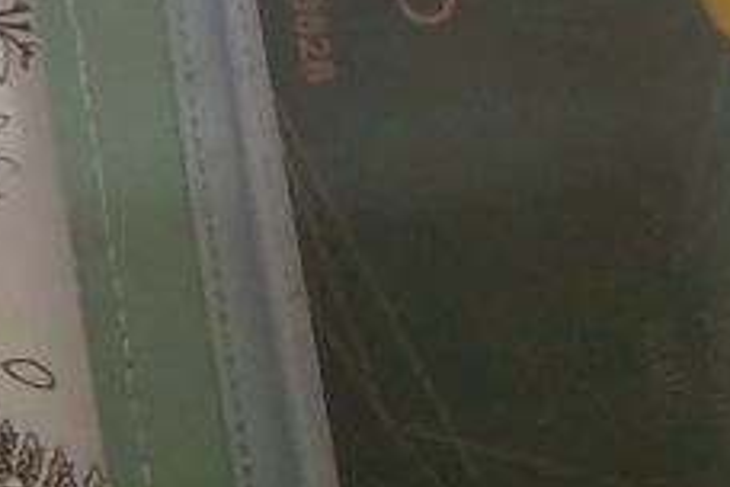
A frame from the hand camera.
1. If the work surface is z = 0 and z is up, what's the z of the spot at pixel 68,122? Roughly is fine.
0 in
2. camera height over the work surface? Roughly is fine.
5 in
